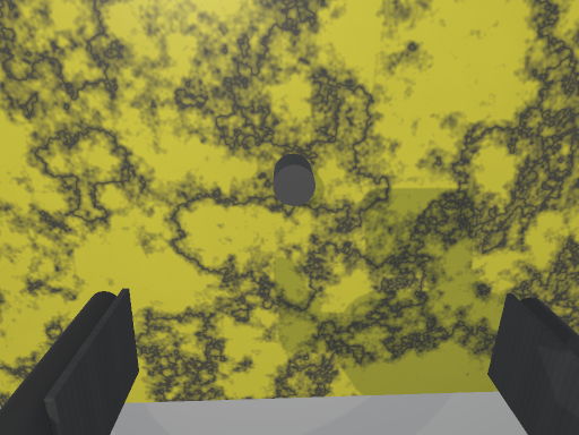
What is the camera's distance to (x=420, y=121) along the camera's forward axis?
0.732 ft

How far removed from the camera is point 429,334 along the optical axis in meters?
0.272

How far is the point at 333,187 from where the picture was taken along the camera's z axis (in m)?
0.235

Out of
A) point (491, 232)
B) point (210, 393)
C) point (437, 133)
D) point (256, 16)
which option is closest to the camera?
point (256, 16)

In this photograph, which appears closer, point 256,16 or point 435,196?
point 256,16

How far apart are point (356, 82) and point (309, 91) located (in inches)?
1.00

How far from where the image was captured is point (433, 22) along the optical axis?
20.6 centimetres

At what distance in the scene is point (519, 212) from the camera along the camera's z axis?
243mm

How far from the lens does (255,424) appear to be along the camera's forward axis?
5.012ft

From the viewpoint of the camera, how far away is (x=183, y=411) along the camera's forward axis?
1501 mm

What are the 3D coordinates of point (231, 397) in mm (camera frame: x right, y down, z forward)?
(-41, 126, 287)

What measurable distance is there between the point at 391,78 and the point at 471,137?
2.20 inches

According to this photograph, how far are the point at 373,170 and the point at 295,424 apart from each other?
1525mm

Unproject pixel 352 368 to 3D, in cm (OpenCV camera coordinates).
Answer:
(4.3, 10.3, 28.1)

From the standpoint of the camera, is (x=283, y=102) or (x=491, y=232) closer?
(x=283, y=102)

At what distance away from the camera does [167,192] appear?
0.234 m

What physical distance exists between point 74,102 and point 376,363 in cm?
24.3
